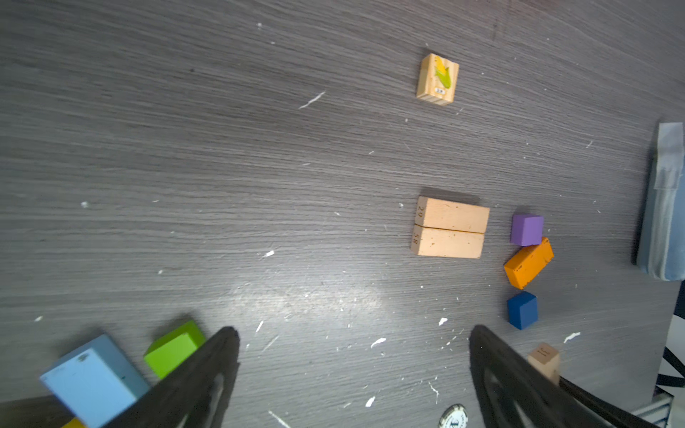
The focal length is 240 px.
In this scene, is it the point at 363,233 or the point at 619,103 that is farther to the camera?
the point at 619,103

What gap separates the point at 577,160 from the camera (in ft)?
0.96

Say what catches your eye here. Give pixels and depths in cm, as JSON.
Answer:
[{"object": "paired tan bars", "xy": [450, 222], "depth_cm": 22.4}]

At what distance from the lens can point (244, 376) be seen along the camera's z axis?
0.20 meters

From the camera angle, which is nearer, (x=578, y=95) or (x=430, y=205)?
(x=430, y=205)

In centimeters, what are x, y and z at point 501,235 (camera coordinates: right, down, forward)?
(17.0, 3.2, 26.8)

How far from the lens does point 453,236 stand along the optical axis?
0.745 ft

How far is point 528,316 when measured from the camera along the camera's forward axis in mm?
277

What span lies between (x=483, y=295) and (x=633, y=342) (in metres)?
0.36

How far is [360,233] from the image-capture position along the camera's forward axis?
0.695ft

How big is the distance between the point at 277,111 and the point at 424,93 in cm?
12.2

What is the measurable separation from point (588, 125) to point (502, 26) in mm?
170

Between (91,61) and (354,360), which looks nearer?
(91,61)

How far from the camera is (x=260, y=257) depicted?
187 mm

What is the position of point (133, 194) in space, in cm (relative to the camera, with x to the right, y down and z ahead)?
(-14.2, -0.6, 15.6)

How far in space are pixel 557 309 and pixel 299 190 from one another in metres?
0.37

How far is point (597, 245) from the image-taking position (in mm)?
328

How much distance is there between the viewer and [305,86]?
181 millimetres
